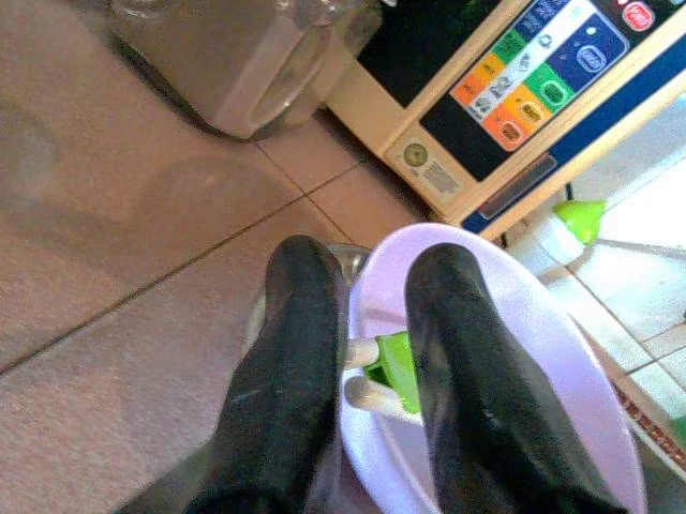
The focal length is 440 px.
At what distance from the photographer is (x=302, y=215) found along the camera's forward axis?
0.907 feet

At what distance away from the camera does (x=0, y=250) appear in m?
0.146

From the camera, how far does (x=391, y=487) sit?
5.15 inches

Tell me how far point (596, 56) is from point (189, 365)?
12.54 inches

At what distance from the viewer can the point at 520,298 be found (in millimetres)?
234

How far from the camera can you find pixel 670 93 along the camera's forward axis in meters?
0.290

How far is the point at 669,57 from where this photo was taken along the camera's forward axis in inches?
11.05

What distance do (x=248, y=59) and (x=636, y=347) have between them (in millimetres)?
556

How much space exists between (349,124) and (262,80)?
0.136m

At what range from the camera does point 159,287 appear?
0.580 feet

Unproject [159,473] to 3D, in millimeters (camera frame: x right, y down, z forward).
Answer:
(-58, 67, 135)

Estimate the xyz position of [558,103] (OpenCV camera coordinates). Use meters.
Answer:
(0.155, -0.112, 0.309)

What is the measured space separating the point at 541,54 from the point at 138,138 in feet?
0.884

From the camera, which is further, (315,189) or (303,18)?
(315,189)

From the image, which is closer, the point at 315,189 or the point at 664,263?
the point at 315,189

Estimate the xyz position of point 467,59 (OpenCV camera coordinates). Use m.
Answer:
(0.091, -0.147, 0.316)

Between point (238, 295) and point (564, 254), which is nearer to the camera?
point (238, 295)

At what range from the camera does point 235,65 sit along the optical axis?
0.231 metres

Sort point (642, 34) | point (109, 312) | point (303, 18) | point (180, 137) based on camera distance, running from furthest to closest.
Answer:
point (642, 34) → point (180, 137) → point (303, 18) → point (109, 312)

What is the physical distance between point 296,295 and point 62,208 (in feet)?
0.457

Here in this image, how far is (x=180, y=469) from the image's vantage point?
0.458 feet

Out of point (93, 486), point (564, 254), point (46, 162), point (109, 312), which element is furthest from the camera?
point (564, 254)

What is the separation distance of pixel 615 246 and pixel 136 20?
50.9 cm
